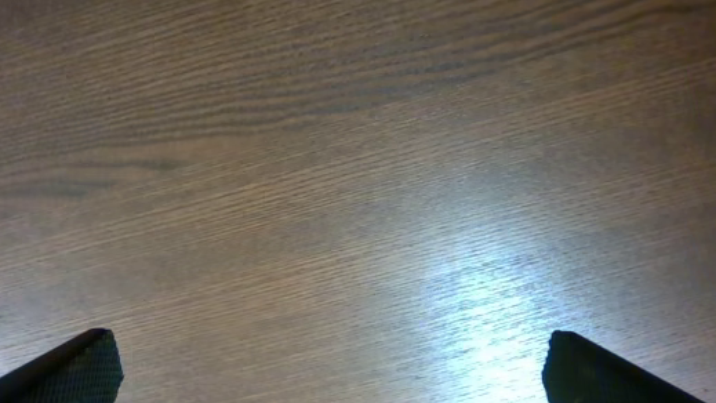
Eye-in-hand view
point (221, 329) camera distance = 26 centimetres.
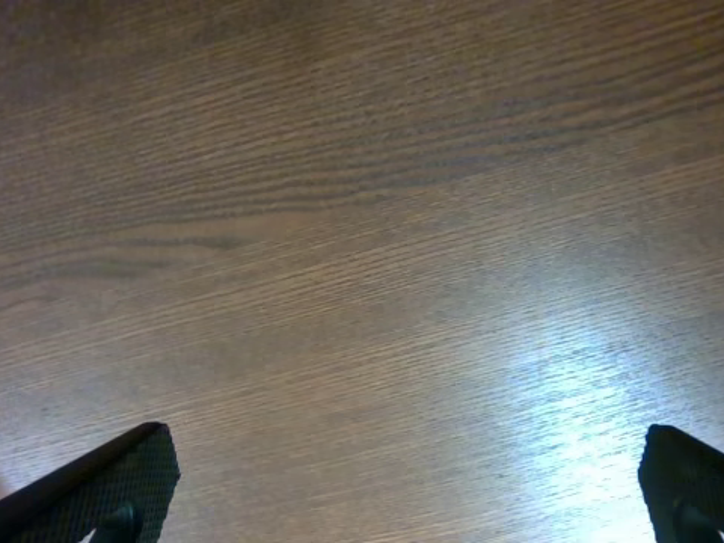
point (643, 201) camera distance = 22 centimetres.
